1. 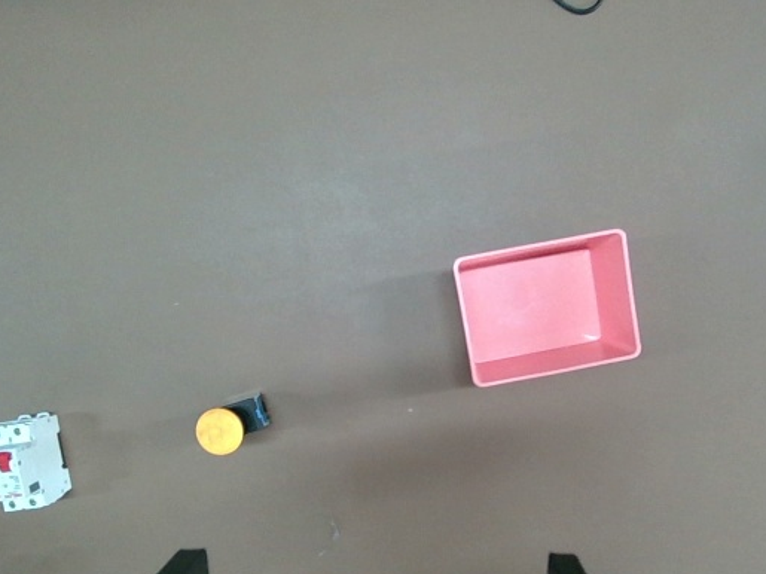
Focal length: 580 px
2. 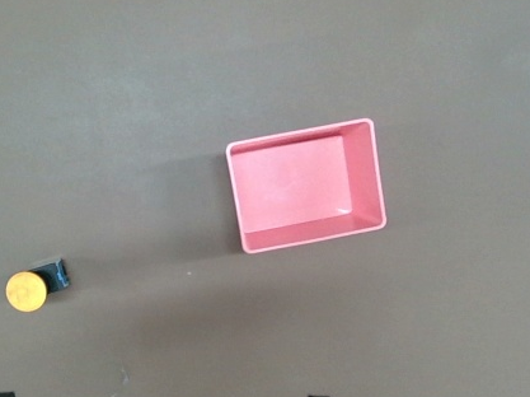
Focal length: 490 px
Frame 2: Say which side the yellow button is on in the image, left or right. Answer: Left
